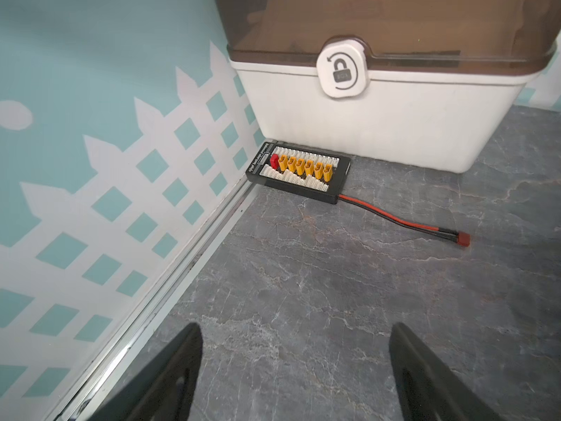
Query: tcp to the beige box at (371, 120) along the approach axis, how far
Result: 0.233 m.
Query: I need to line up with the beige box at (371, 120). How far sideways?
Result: Right by 0.096 m.
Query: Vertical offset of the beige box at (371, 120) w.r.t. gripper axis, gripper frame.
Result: Up by 0.046 m.
